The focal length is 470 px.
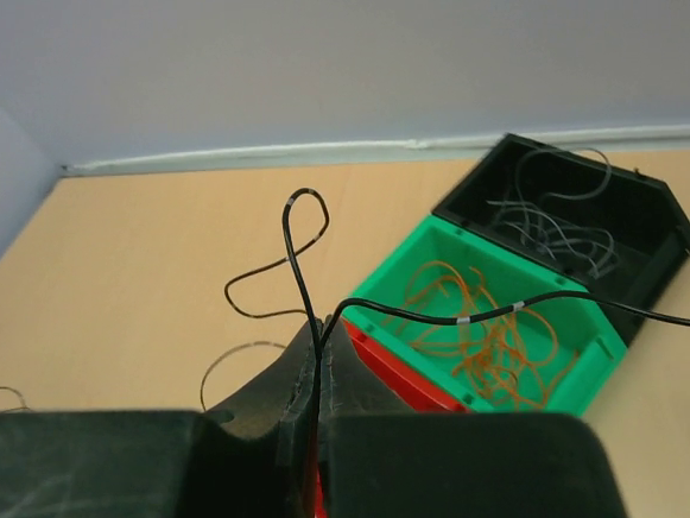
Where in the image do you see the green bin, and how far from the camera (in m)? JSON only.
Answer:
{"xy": [388, 263], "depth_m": 0.388}

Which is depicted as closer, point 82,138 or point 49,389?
point 49,389

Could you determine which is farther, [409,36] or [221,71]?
[221,71]

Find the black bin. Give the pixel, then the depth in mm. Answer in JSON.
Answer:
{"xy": [659, 248], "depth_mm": 370}

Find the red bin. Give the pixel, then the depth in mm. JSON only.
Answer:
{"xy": [399, 374], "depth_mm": 326}

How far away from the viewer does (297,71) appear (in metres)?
0.558

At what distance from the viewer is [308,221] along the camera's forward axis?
1.819 ft

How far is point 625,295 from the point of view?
0.354m

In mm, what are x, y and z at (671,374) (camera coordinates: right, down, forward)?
(247, 88, 352)

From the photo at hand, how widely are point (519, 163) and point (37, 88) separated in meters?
0.666

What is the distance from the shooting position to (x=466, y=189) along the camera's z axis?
417mm

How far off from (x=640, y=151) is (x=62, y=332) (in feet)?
2.238

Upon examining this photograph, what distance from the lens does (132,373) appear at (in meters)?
0.484

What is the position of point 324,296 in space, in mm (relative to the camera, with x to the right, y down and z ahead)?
(-21, 38, 481)

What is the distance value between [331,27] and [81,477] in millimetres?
540

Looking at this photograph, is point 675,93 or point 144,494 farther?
point 675,93

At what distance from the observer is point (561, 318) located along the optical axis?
0.354 metres

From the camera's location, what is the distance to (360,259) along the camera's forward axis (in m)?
0.499

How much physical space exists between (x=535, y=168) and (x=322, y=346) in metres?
0.375

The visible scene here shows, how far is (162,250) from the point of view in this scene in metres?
0.592
